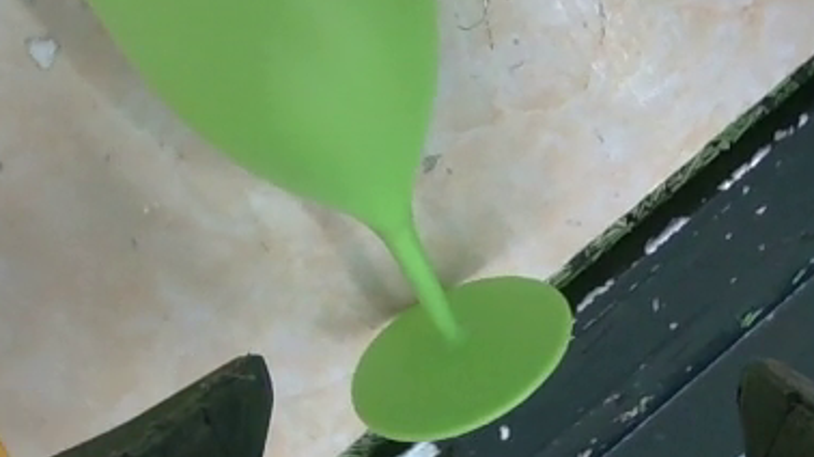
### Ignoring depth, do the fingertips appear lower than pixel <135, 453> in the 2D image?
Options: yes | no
no

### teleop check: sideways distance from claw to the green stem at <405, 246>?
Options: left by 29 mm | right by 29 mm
left by 29 mm

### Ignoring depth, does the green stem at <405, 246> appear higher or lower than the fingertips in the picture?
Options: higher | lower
higher

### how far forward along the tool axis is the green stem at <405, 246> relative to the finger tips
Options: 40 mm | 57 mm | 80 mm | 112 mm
80 mm

